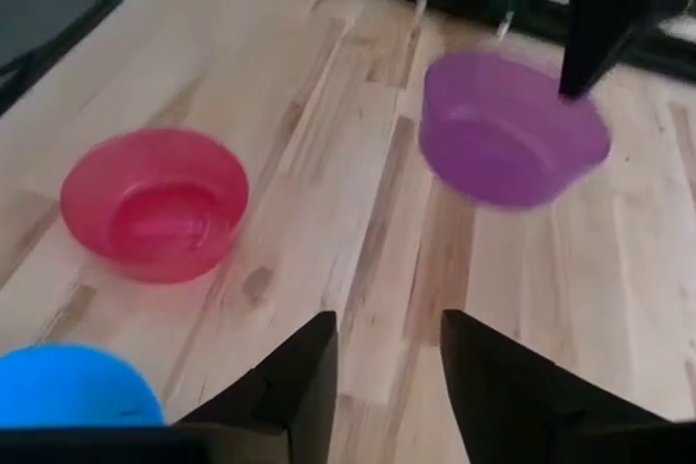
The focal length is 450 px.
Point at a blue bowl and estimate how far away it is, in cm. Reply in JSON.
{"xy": [54, 385], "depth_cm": 24.6}
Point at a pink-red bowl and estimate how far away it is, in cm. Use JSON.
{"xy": [155, 187], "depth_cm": 34.8}
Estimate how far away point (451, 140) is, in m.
0.279
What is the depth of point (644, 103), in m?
0.531
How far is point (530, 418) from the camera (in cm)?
6.4
